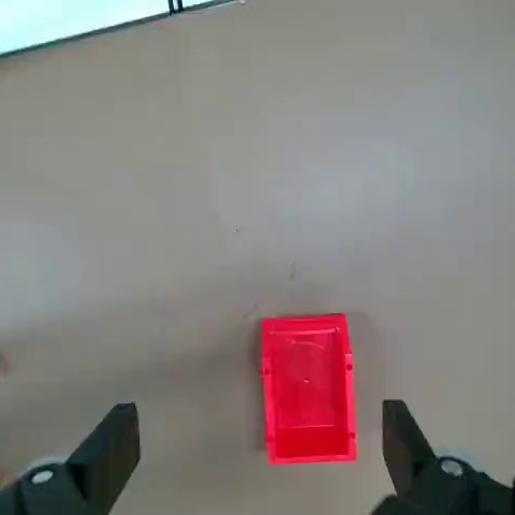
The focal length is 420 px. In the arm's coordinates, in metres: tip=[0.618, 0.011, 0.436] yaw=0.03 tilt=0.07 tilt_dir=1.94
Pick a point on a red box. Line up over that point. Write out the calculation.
Red box: at (309, 387)
Going straight down, the gripper lands at: (288, 283)
Offset right in the image ≈ 0.028 m
Offset up in the image ≈ -0.143 m
Image right, in the arm's axes = (cos(yaw), sin(yaw)) = (cos(0.03), sin(0.03)) = (1.000, 0.030)
Image up, in the arm's axes = (-sin(yaw), cos(yaw)) = (-0.030, 1.000)
Move = offset right · image right + offset up · image up = 0.028 · (1.000, 0.030) + (-0.143) · (-0.030, 1.000) = (0.032, -0.142) m
Goal = tip + move = (0.618, 0.011) + (0.032, -0.142) = (0.650, -0.131) m
Distance to move = √(0.032² + (-0.142)²) = 0.146 m
Lined up before the move (within 0.02 m)? 0.146 ≥ 0.02, so no
